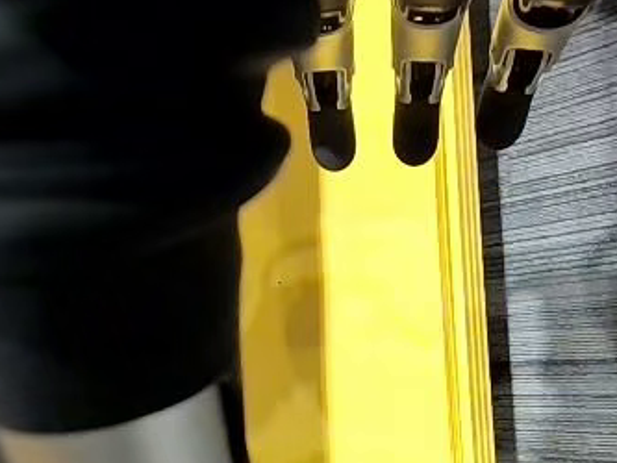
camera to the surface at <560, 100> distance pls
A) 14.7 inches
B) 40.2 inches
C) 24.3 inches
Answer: C)
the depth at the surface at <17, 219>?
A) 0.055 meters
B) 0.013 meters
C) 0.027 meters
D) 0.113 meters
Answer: A)
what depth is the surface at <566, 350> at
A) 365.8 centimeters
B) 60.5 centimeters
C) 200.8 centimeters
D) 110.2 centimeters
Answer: B)
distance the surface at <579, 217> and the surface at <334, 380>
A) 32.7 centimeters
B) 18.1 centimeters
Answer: A)
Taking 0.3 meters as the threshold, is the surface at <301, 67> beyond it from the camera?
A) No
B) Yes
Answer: A)
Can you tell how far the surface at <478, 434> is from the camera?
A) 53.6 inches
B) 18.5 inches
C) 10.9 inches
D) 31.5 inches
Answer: B)
